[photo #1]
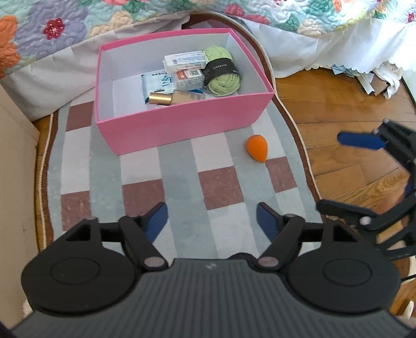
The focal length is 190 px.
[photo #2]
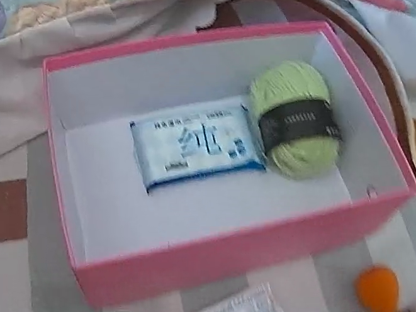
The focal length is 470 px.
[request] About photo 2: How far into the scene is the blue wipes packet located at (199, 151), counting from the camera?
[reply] Approximately 45.9 cm.
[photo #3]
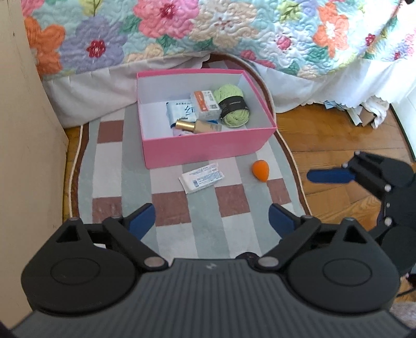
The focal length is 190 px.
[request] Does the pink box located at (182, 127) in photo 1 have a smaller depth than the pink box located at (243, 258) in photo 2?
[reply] Yep.
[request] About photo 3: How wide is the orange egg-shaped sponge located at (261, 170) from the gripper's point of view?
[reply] Approximately 4.2 cm.
